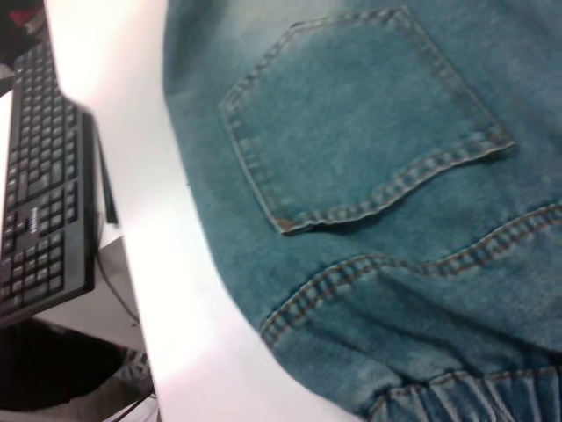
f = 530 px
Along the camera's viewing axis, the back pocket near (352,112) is 27.5 cm out.
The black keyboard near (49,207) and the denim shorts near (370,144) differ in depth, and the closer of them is the denim shorts.
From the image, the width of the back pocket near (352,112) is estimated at 11.7 cm.
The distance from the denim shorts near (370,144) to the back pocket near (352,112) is 2.4 cm.
